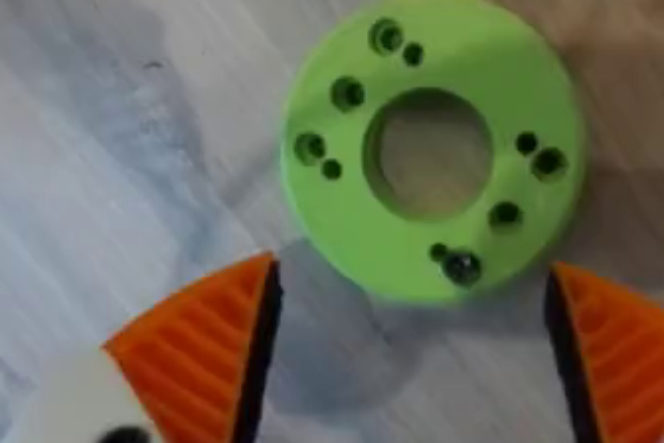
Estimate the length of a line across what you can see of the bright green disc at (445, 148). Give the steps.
True size ≈ 8.5 cm
Edge pixels: (281, 148), (581, 148)
Size in the image = 581 − 281 = 300 px
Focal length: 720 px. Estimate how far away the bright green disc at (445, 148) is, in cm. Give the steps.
Depth = focal length × true size / size in the image = 720 × 8.5 / 300 = 20.4 cm
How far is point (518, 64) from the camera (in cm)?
19.5
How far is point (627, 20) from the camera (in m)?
0.206
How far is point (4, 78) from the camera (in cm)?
24.2
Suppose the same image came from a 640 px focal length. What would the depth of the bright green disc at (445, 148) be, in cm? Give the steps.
Depth = focal length × true size / size in the image = 640 × 8.5 / 300 = 18.1 cm
